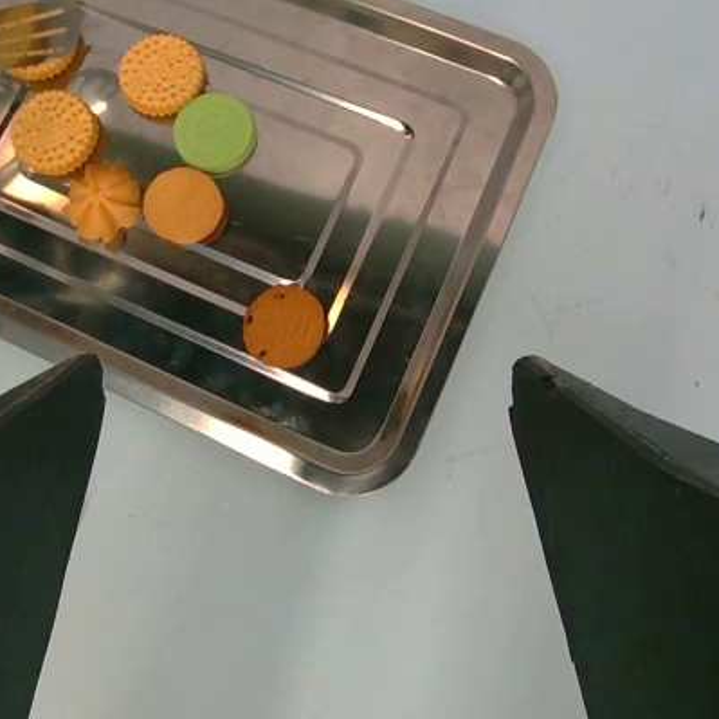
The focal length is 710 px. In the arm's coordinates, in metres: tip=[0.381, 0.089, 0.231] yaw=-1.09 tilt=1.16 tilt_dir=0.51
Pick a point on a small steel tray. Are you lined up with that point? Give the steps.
Small steel tray: at (402, 116)
Where the gripper would land if lowered straight down: (333, 436)
Error right in the image ≈ 0.040 m
Error up in the image ≈ 0.172 m
Image right, in the arm's axes = (cos(yaw), sin(yaw)) = (cos(-1.09), sin(-1.09)) = (0.462, -0.887)
Image up, in the arm's axes = (-sin(yaw), cos(yaw)) = (0.887, 0.462)
Move = error right * image right + error up * image up = 0.040 * (0.462, -0.887) + 0.172 * (0.887, 0.462) = (0.171, 0.044) m
Target = tip + move = (0.381, 0.089) + (0.171, 0.044) = (0.552, 0.133) m
Distance to move = sqrt(0.171^2 + 0.044^2) = 0.177 m
Lined up (within 0.02 m)? 0.177 >= 0.02, so no
